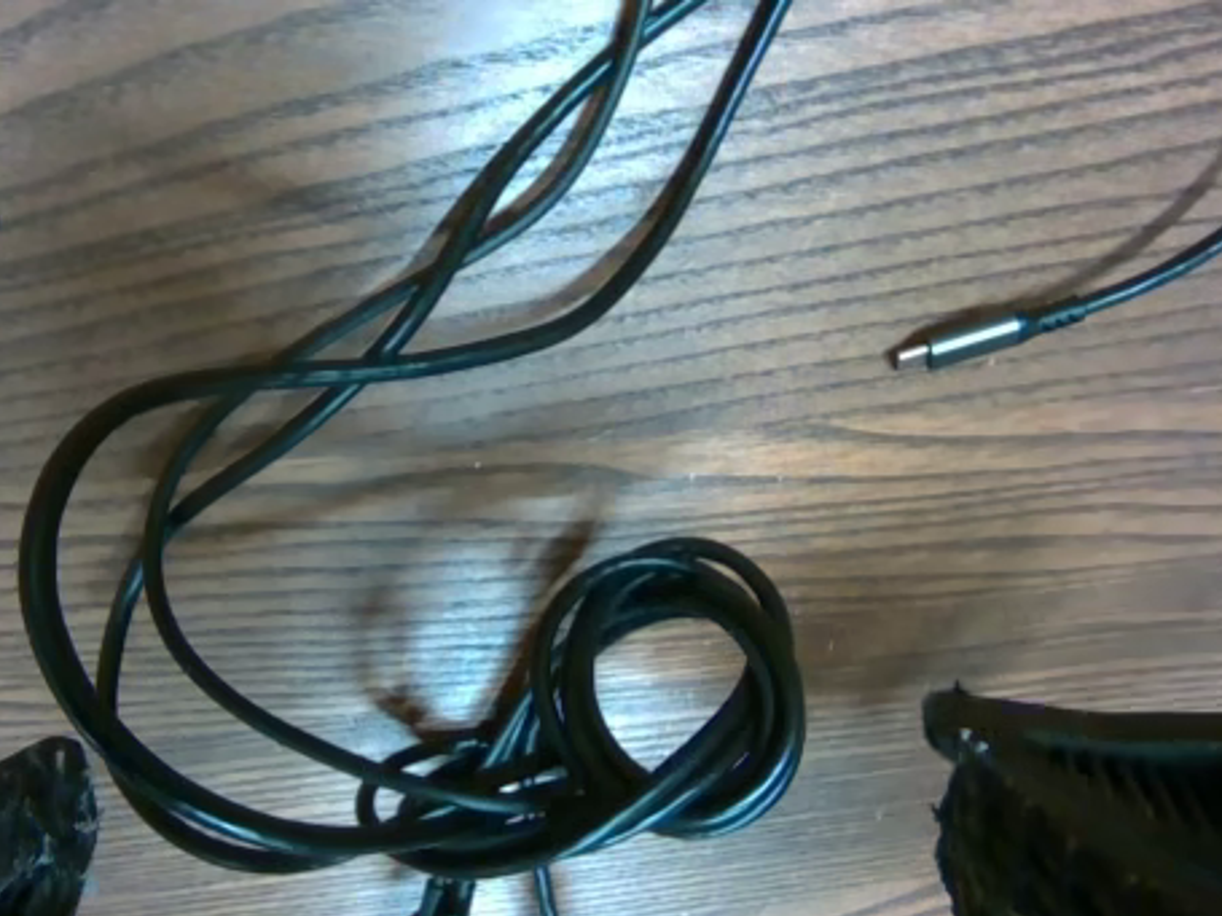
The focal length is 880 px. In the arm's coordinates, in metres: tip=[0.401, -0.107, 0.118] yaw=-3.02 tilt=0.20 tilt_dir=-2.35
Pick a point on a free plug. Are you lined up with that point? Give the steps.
Free plug: pixel (960, 342)
Spot straight below the gripper: (447, 458)
Gap right in the image ≈ 0.128 m
Gap up in the image ≈ 0.027 m
Image right, in the arm's axes = (cos(yaw), sin(yaw)) = (cos(-3.02), sin(-3.02)) = (-0.993, -0.121)
Image up, in the arm's axes = (-sin(yaw), cos(yaw)) = (0.121, -0.993)
Move = gap right × image right + gap up × image up = 0.128 × (-0.993, -0.121) + 0.027 × (0.121, -0.993) = (-0.124, -0.042) m
New position = tip + move = (0.401, -0.107) + (-0.124, -0.042) = (0.277, -0.149) m
Length of the move = √((-0.124)² + (-0.042)²) = 0.131 m
Lined up (within 0.02 m)? 0.131 ≥ 0.02, so no
